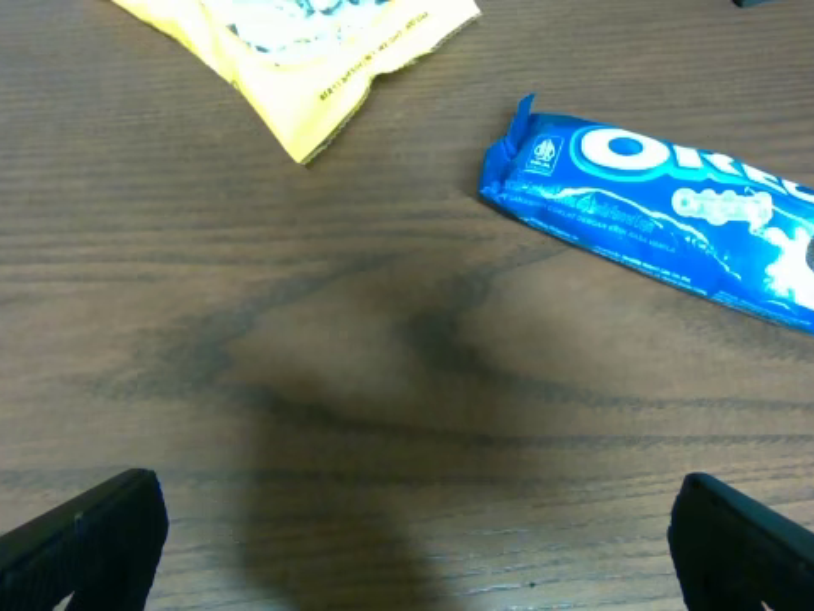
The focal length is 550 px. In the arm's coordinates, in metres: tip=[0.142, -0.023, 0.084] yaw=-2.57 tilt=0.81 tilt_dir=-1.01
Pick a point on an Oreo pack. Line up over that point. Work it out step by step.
Oreo pack: pixel (753, 240)
Where the gripper would land: (406, 506)
Gap right in the picture ≈ 0.113 m
Gap up in the picture ≈ 0.083 m
Picture right, in the arm's axes = (cos(yaw), sin(yaw)) = (cos(-2.57), sin(-2.57)) = (-0.841, -0.541)
Picture up, in the arm's axes = (-sin(yaw), cos(yaw)) = (0.541, -0.841)
Move = gap right × picture right + gap up × picture up = 0.113 × (-0.841, -0.541) + 0.083 × (0.541, -0.841) = (-0.050, -0.131) m
Goal = tip + move = (0.142, -0.023) + (-0.050, -0.131) = (0.092, -0.154) m
Distance to move = √((-0.050)² + (-0.131)²) = 0.140 m
Lined up before the move (within 0.02 m)? 0.140 ≥ 0.02, so no
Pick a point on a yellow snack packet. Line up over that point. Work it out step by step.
Yellow snack packet: pixel (301, 51)
Where the gripper would land: (406, 506)
Gap right in the picture ≈ -0.045 m
Gap up in the picture ≈ 0.172 m
Picture right, in the arm's axes = (cos(yaw), sin(yaw)) = (cos(-2.57), sin(-2.57)) = (-0.841, -0.541)
Picture up, in the arm's axes = (-sin(yaw), cos(yaw)) = (0.541, -0.841)
Move = gap right × picture right + gap up × picture up = -0.045 × (-0.841, -0.541) + 0.172 × (0.541, -0.841) = (0.131, -0.120) m
Goal = tip + move = (0.142, -0.023) + (0.131, -0.120) = (0.273, -0.143) m
Distance to move = √(0.131² + (-0.120)²) = 0.178 m
Lined up before the move (within 0.02 m)? 0.178 ≥ 0.02, so no
